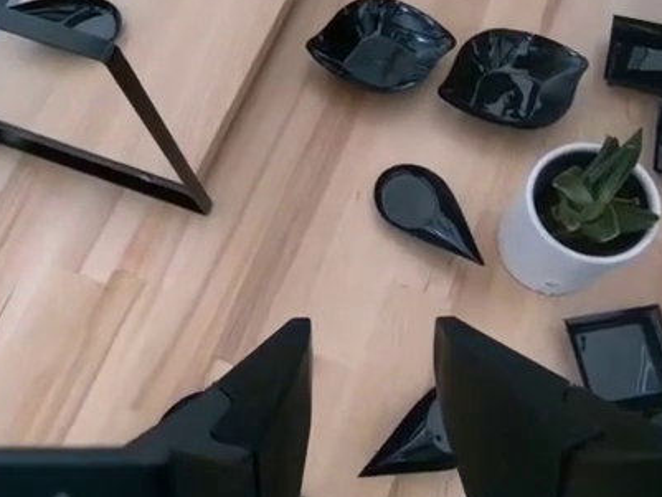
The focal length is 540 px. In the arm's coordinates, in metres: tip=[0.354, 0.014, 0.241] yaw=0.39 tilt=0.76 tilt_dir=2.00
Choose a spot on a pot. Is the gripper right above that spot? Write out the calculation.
Pot: at (548, 266)
Going straight down, the gripper lands at: (359, 440)
Error right in the picture ≈ 0.115 m
Error up in the picture ≈ 0.094 m
Picture right, in the arm's axes = (cos(yaw), sin(yaw)) = (cos(0.39), sin(0.39)) = (0.925, 0.380)
Picture up, in the arm's axes = (-sin(yaw), cos(yaw)) = (-0.380, 0.925)
Move = error right × picture right + error up × picture up = 0.115 × (0.925, 0.380) + 0.094 × (-0.380, 0.925) = (0.071, 0.131) m
New position = tip + move = (0.354, 0.014) + (0.071, 0.131) = (0.425, 0.145) m
Distance to move = √(0.071² + 0.131²) = 0.149 m
Lined up (within 0.02 m)? 0.149 ≥ 0.02, so no
